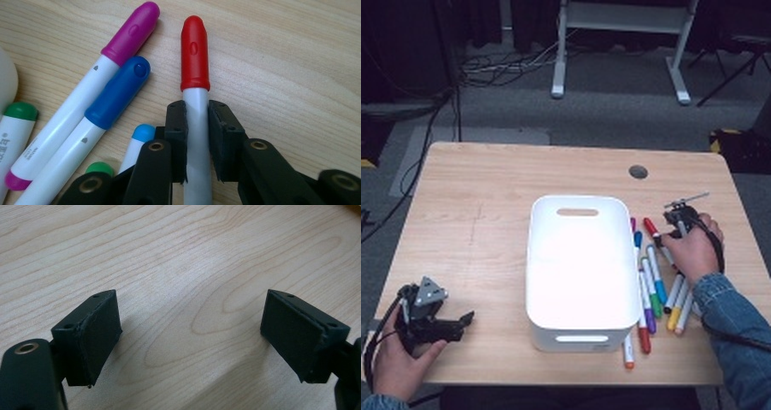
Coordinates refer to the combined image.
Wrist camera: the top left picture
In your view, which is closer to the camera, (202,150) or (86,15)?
(202,150)

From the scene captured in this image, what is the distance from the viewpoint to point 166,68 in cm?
12.4

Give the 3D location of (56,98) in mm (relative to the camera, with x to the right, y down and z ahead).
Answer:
(-83, -2, 123)

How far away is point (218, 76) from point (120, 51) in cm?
6.3

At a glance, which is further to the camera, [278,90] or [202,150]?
[278,90]

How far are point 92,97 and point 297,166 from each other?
127 millimetres

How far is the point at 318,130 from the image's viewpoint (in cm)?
11.1

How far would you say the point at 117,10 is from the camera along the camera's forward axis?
135mm

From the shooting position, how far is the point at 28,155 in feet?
0.335

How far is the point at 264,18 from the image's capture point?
128mm

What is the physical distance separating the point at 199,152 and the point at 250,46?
82mm

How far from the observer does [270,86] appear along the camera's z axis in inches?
4.64

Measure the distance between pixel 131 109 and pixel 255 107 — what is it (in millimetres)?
79

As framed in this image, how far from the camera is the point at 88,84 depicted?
4.32 inches

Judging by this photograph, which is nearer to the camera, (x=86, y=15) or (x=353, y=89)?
(x=353, y=89)

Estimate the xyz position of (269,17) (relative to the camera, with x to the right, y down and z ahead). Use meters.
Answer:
(0.062, -0.059, 0.128)

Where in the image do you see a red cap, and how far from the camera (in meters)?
(194,56), 0.091 meters

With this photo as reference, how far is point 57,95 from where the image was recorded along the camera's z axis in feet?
0.405
